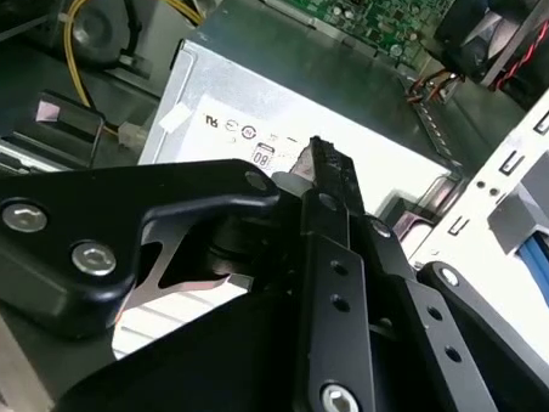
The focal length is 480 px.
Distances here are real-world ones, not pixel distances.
The segment joining the point at (475, 22) and the point at (366, 257) has a length of 18.5 cm.
The distance between the lens and the point at (443, 292) is 10.7 cm.
The point at (366, 257) lies at roughly 10.9 cm from the camera.
The point at (28, 196) has a depth from the camera of 8.0 cm.
Looking through the camera, the point at (371, 124) is about 22.0 cm away.
The estimated distance from the point at (28, 196) to the point at (372, 238) is 7.3 cm.
The distance from the camera to the point at (448, 190) is 22.5 cm.
